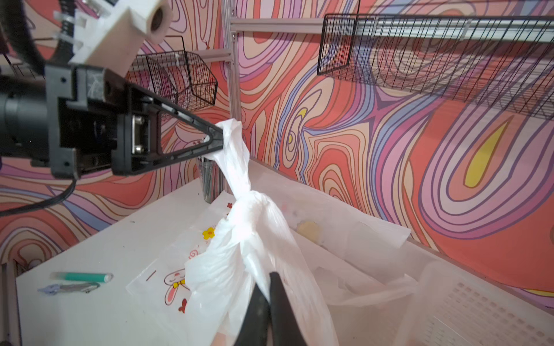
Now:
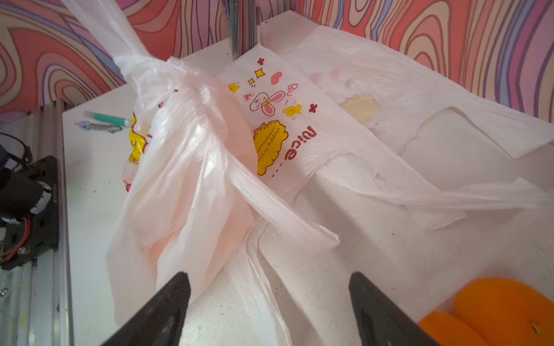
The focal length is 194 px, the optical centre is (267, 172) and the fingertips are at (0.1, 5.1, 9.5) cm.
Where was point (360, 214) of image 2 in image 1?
[334, 324]
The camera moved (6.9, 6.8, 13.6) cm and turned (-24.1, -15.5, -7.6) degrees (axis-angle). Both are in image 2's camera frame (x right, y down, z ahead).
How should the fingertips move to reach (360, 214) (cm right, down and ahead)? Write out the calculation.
In image 1: (334, 324)
Lens distortion: small, but non-square pixels can throw off triangulation
Depth by eye ≈ 27.7 cm
Right of the camera ≈ 13.3 cm
Down from the camera ≈ 5.6 cm
Offset = (right, down, depth) − fingertips = (13.3, 5.6, 27.7) − (0.1, 5.1, 9.5) = (13.2, 0.5, 18.2) cm
Is that point where the fingertips would close? no
